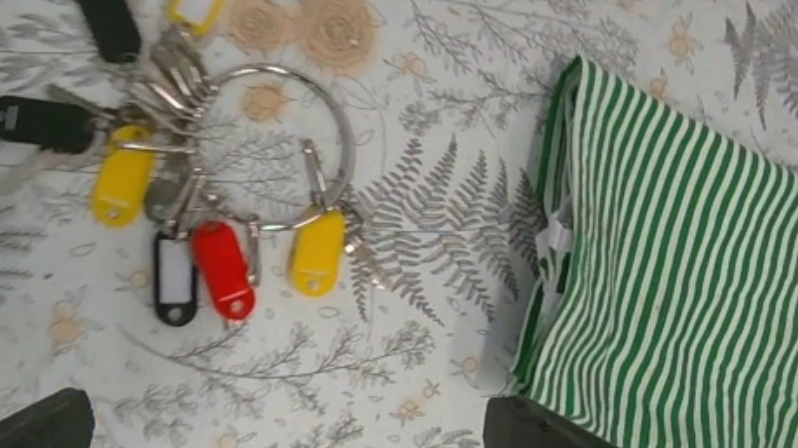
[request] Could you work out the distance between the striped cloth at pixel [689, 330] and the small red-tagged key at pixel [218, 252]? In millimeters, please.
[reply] They're about 273 mm apart.
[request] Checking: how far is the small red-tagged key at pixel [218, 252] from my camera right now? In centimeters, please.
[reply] That's 31.9 cm.
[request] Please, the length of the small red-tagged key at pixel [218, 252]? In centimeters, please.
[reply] I'd put the small red-tagged key at pixel [218, 252] at 5.0 cm.
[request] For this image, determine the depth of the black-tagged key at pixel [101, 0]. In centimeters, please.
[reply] Depth: 31.2 cm.
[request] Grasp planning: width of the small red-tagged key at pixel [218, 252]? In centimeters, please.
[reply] I'd say 2.1 cm.
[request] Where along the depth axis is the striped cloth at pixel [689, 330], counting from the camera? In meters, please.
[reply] I'd say 0.386 m.
